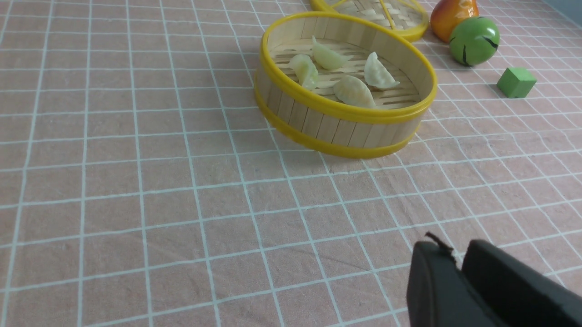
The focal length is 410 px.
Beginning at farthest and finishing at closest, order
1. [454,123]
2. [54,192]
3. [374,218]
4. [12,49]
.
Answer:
[454,123]
[12,49]
[374,218]
[54,192]

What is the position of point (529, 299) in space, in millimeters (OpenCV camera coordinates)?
(50, 28, 89)

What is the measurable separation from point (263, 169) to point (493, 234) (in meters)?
0.260

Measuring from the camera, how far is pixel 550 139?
0.615 meters

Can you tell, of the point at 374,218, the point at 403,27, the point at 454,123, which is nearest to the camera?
the point at 374,218

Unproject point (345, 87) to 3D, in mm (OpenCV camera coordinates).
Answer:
(63, -100, 501)

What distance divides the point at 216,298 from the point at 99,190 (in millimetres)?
151

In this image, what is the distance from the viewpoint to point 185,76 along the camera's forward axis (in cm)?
52.3

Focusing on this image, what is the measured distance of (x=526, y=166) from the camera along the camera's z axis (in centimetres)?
55.2

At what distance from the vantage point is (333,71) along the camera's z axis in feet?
1.776

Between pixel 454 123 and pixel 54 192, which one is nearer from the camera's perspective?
pixel 54 192

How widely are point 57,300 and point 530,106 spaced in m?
0.704

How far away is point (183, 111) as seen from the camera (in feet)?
1.567

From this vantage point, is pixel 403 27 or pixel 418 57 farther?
pixel 403 27

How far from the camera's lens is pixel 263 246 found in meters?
0.375

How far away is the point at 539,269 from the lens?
429 millimetres

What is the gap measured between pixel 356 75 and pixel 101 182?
334mm

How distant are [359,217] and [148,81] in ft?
0.988

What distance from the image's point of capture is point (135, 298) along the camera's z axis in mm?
317

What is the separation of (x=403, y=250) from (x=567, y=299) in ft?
1.075

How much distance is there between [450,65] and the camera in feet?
2.340

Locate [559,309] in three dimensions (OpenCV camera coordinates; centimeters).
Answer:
(5.5, 2.9, 8.5)

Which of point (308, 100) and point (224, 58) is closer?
point (308, 100)
